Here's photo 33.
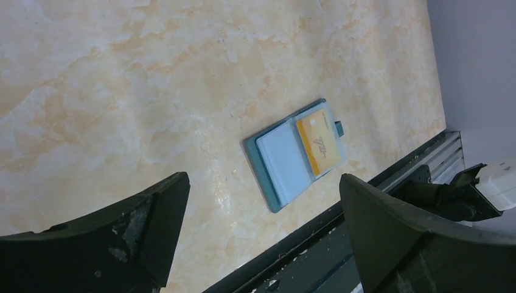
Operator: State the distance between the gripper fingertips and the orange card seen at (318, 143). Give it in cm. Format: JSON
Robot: {"result_cm": 24.1}
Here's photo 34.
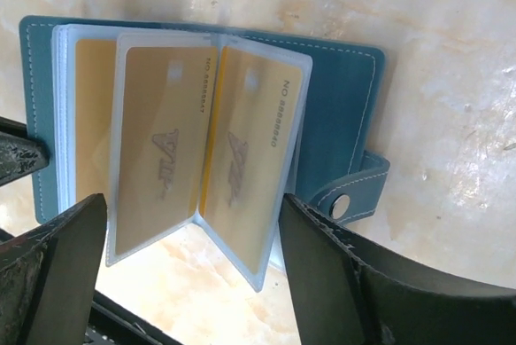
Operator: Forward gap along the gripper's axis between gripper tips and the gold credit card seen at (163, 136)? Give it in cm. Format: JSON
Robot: {"result_cm": 2.3}
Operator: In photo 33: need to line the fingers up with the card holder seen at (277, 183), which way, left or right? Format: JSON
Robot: {"result": "right"}
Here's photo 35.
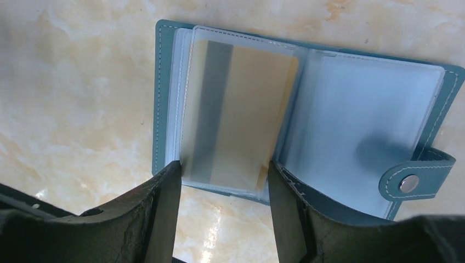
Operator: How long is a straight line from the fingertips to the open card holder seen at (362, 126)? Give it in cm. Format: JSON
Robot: {"result_cm": 8.0}
